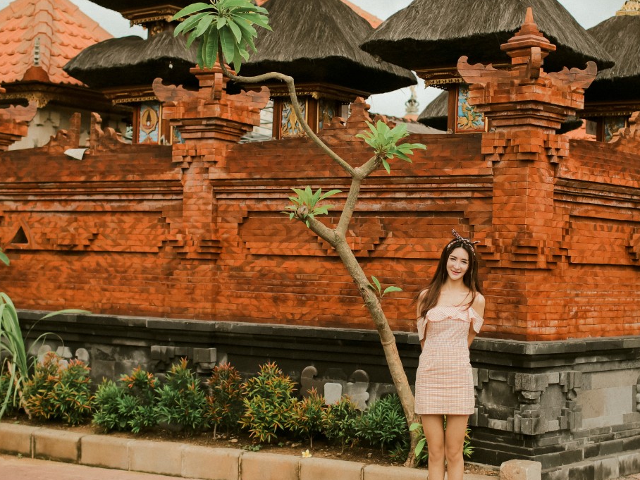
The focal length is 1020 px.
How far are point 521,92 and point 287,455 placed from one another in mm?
3802

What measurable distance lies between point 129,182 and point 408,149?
3.98 m

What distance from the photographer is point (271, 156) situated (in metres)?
10.4

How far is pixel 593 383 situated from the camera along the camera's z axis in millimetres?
9210

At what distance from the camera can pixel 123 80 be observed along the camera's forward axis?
16532 millimetres

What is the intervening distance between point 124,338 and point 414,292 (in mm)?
3650

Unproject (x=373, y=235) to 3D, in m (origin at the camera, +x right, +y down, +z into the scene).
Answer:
(0.51, -0.05, 9.64)

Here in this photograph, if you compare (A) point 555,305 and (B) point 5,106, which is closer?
(A) point 555,305

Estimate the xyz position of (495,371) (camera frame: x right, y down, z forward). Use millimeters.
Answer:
(1521, 1134, 8759)

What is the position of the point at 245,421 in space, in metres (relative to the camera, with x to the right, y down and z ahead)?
(-0.69, 1.71, 9.77)

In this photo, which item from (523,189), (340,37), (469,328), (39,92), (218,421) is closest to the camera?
(469,328)

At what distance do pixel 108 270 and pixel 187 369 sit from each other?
184 centimetres

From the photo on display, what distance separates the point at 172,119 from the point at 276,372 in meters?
2.89

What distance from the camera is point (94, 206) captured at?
11.9m

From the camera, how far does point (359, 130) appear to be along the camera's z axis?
9848 mm

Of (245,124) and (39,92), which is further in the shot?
(39,92)

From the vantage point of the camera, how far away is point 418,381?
695 centimetres

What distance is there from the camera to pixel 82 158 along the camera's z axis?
12338mm

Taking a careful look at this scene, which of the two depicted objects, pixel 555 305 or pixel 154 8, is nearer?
pixel 555 305

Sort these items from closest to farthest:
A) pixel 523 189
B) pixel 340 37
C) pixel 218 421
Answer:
pixel 523 189
pixel 218 421
pixel 340 37

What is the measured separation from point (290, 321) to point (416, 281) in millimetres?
1490

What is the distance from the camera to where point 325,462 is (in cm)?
880

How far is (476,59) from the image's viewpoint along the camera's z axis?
497 inches
